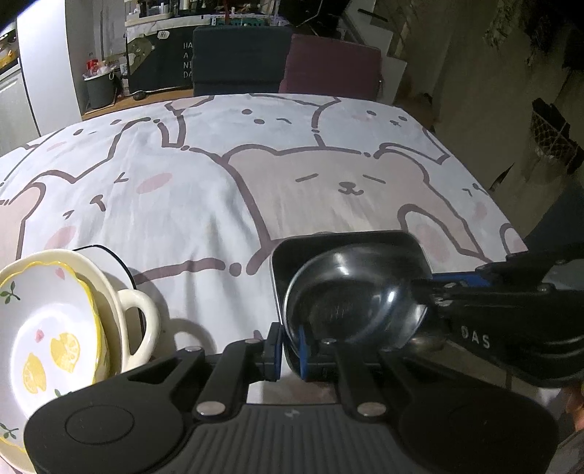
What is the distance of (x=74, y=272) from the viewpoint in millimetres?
152

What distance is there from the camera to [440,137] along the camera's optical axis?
239.8cm

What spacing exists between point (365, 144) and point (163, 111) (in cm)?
37.8

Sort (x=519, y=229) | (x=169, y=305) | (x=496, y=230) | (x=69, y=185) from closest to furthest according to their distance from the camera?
(x=169, y=305), (x=69, y=185), (x=496, y=230), (x=519, y=229)

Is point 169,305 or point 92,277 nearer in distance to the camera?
point 92,277

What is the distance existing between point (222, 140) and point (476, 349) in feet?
1.32

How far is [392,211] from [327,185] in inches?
3.58

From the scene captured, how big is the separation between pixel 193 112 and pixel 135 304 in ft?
1.36

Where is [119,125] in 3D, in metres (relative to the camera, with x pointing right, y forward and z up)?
(-0.311, 0.376, 0.255)

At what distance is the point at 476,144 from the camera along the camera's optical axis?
1964mm

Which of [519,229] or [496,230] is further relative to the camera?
[519,229]

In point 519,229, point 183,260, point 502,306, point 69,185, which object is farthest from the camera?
point 519,229

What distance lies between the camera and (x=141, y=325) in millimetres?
170

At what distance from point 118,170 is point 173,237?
0.548ft

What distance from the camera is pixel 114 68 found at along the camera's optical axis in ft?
4.20

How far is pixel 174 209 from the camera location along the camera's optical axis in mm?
282

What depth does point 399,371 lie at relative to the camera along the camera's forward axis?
0.08 metres

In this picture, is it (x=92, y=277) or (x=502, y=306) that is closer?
(x=502, y=306)

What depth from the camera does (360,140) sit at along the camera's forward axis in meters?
0.43

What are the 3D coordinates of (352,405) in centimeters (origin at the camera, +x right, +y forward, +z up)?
(1.5, 6.1, -3.5)

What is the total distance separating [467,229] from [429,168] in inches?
5.63

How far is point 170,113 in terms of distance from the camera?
0.41 meters

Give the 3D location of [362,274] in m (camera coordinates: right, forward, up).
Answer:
(0.050, 0.187, -0.006)
